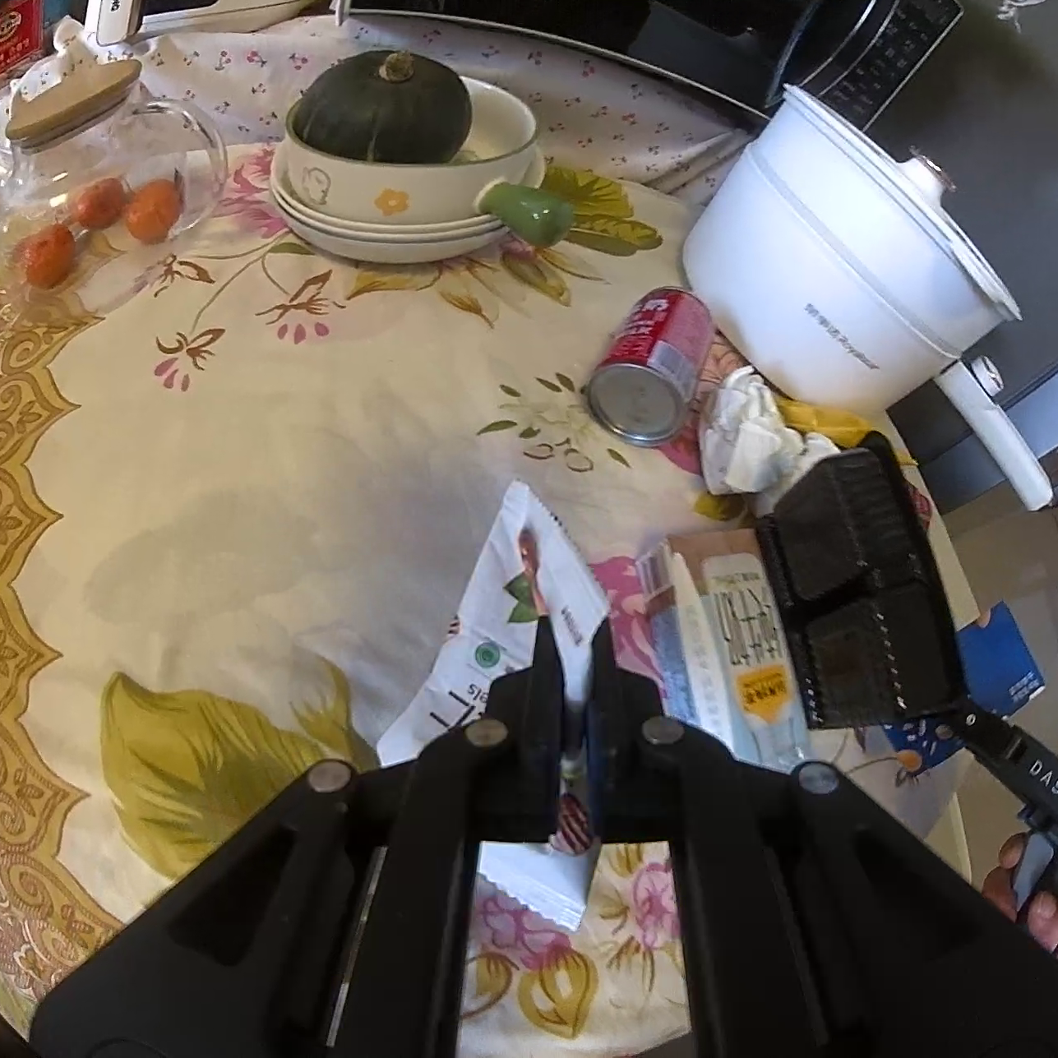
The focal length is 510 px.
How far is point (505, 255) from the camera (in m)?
0.289
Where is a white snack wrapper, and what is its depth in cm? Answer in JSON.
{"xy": [513, 639], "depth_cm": 12.5}
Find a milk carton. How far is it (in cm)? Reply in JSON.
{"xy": [727, 648], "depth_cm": 18.5}
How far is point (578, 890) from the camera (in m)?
0.115
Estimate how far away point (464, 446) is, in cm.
22.4
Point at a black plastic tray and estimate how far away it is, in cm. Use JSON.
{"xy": [866, 598], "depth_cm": 15.2}
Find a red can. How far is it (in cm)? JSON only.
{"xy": [653, 364], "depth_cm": 22.1}
